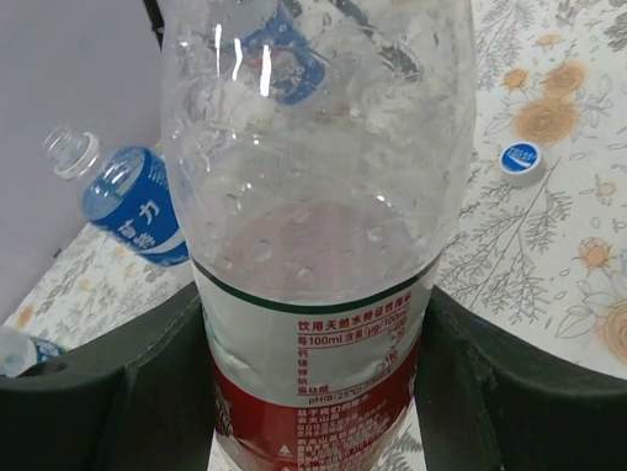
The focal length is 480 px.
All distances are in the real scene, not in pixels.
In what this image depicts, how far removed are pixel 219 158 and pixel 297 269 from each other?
0.070 ft

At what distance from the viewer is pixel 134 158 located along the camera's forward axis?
1.024 feet

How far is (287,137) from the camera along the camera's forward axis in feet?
0.237

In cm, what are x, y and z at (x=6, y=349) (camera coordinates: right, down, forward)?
(-19.9, 7.4, 31.7)

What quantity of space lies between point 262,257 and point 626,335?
0.268 m

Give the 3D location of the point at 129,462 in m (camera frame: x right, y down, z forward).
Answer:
(-0.028, 0.034, 0.073)

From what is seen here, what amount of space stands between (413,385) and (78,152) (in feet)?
0.829

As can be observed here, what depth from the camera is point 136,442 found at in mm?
75

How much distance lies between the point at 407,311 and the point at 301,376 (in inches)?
0.90

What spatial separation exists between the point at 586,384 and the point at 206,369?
81 mm

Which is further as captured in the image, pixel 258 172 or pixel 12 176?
pixel 12 176

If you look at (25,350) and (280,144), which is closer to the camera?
(280,144)

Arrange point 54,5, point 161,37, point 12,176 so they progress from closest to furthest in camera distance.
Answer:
point 161,37, point 54,5, point 12,176

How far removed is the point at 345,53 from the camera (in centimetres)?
6.9

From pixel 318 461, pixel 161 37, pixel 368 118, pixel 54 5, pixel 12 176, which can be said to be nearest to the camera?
pixel 368 118

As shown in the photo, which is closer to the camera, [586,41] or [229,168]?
[229,168]

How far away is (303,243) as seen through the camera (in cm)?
7.6

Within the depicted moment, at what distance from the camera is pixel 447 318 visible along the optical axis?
0.103 metres

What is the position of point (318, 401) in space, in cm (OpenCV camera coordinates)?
(0.1, 3.2, 9.5)

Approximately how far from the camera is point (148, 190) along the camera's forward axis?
0.306 metres

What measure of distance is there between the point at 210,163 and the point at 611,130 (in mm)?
344

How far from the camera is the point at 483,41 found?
437 mm

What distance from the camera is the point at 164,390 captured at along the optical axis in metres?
0.088
